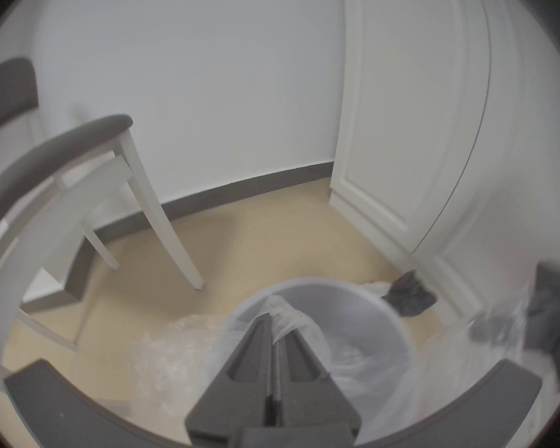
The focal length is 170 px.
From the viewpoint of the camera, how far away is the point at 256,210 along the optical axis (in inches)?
27.39

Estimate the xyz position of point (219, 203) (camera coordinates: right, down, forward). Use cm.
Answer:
(-26.5, -9.0, 71.5)

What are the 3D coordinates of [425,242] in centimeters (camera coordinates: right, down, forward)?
(38.1, 4.4, 35.9)

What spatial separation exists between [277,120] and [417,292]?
2.299ft

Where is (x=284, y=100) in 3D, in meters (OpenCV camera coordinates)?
(0.022, -0.476, 0.568)

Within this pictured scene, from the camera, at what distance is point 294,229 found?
615mm

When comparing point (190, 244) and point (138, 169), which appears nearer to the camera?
point (138, 169)

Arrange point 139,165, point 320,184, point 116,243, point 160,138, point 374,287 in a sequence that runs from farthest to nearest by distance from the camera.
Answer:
point 320,184
point 116,243
point 160,138
point 374,287
point 139,165

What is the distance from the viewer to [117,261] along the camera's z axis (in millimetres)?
465

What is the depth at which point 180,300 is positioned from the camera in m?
0.39

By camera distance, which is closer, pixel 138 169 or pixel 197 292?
pixel 138 169

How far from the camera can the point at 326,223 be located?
0.64 metres

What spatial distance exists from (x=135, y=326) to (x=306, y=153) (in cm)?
92.0

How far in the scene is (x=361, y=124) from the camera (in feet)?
1.42

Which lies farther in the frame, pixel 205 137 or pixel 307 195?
pixel 307 195

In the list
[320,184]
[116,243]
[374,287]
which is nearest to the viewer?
[374,287]

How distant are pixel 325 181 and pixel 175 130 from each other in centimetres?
73.6

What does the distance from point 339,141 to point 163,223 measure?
578 mm

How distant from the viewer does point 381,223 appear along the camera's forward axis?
488mm

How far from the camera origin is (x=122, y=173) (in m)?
0.17

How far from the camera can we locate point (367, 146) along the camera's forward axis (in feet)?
1.47

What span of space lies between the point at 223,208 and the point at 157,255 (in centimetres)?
33.2

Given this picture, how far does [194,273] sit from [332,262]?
40.2 cm
